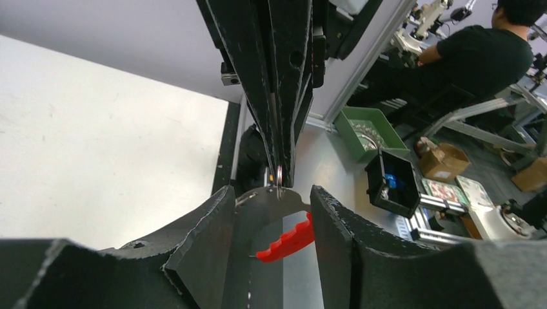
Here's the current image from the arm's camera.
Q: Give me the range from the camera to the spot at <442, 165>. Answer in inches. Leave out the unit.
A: 94.5
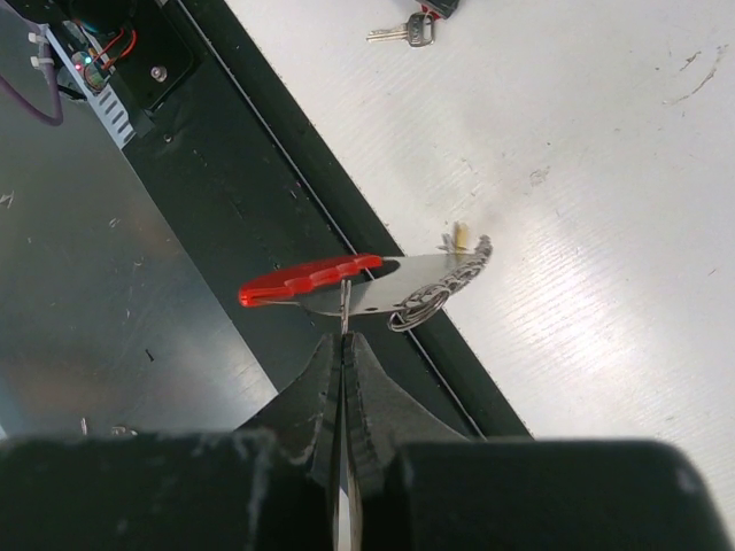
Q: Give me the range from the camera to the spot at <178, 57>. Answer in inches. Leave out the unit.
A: 16.9
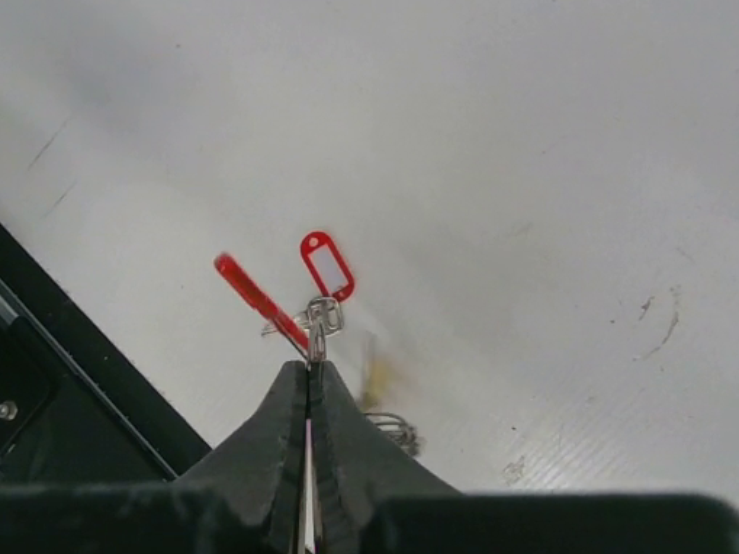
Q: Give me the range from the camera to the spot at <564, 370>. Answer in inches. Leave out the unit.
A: 14.2
